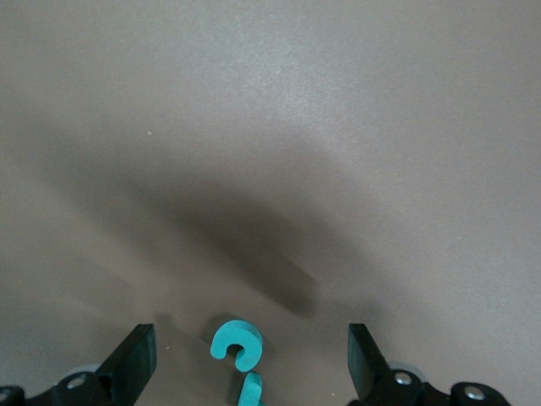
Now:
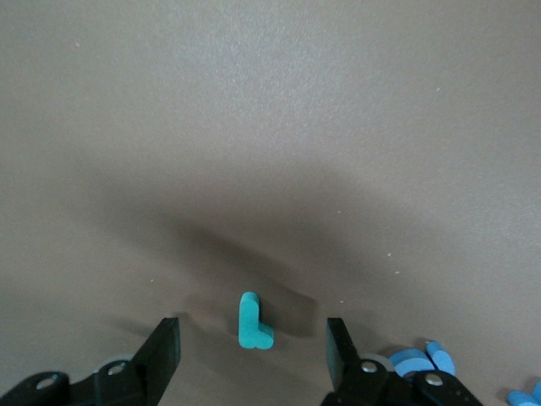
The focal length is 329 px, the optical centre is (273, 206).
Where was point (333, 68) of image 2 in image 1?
[374, 202]
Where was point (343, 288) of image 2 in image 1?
[337, 382]
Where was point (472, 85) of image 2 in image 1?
[486, 240]
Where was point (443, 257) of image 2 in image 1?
[427, 372]
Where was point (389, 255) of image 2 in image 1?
hidden
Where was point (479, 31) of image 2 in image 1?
[502, 199]
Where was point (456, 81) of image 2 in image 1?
[473, 234]
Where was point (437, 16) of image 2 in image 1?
[471, 179]
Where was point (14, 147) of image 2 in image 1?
[67, 209]
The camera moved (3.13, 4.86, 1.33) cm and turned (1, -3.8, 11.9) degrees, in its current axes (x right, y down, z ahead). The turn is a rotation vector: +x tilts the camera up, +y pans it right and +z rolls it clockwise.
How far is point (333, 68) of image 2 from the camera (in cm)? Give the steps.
Match in image 1: (374, 202)
Lens distortion: small
With the camera's turn undone = (374, 202) rotated by (-1, 3.8, -11.9) degrees = (396, 184)
Shift in y = 184 − 68 = 116 px
Pixels from centre = 184 − 206 = -22 px
Depth = (focal length × move down − pixels from centre × move ahead) / shift = (329 × 4.86 − (-22) × 1.33) / 116 = (1598.94 − (-29.26)) / 116 = 1628.2 / 116 = 14.0 cm
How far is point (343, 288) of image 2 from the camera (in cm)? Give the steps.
Match in image 1: (337, 382)
Lens distortion: small
With the camera's turn undone = (337, 382) rotated by (-1, 3.8, -11.9) degrees = (397, 373)
Shift in y = 373 − 288 = 85 px
Pixels from centre = 373 − 206 = 167 px
Depth = (focal length × move down − pixels from centre × move ahead) / shift = (329 × 4.86 − 167 × 1.33) / 85 = (1598.94 − 222.11) / 85 = 1376.83 / 85 = 16.2 cm
